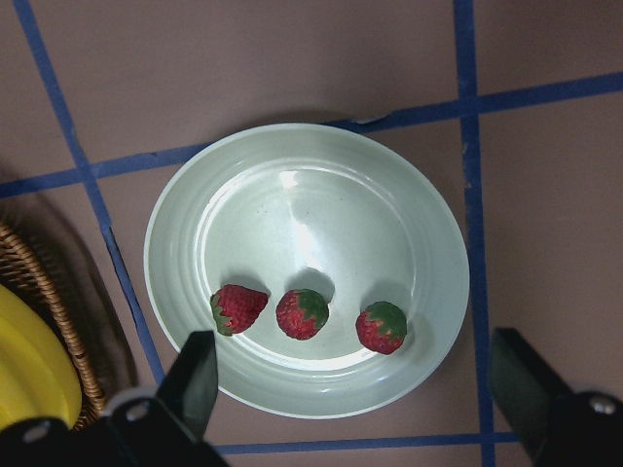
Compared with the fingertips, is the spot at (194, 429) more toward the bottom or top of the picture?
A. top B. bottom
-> B
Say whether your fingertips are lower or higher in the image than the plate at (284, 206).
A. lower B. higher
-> A
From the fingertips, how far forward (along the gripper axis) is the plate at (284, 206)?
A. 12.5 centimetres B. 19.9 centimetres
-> A
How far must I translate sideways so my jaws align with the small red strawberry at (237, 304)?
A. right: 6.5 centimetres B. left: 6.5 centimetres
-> B
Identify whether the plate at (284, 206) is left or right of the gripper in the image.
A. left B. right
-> A
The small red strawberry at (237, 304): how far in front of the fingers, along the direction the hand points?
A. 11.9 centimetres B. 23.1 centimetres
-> A
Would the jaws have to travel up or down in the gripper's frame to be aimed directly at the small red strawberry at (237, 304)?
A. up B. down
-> B
